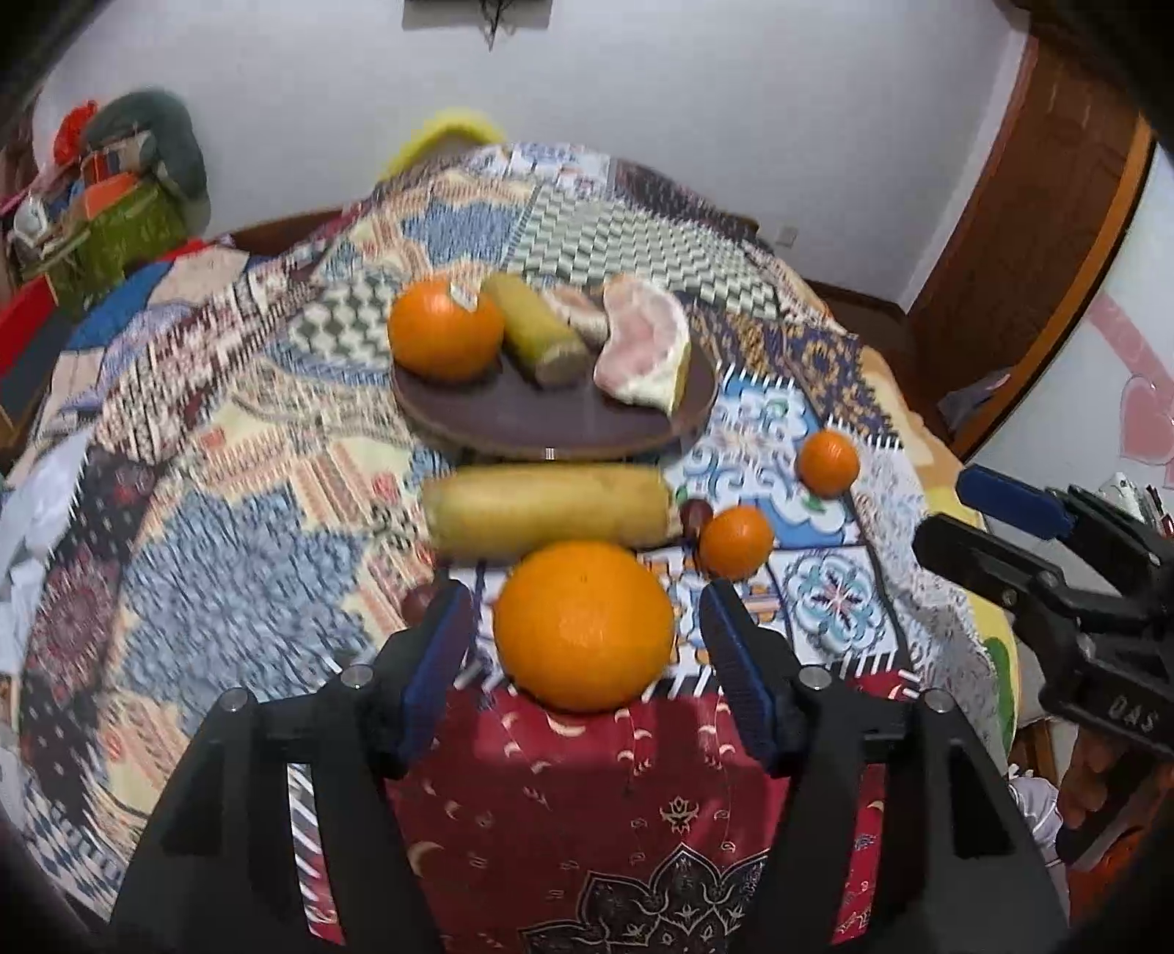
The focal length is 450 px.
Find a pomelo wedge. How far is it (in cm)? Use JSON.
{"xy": [646, 353], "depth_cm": 24.7}
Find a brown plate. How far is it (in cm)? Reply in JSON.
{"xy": [514, 423], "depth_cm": 22.8}
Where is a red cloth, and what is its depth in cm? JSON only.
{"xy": [588, 793], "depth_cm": 12.5}
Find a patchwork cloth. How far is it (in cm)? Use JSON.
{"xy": [221, 456], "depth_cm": 17.4}
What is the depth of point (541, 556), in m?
0.146
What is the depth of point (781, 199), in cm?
135.4
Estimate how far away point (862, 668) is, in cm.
16.4
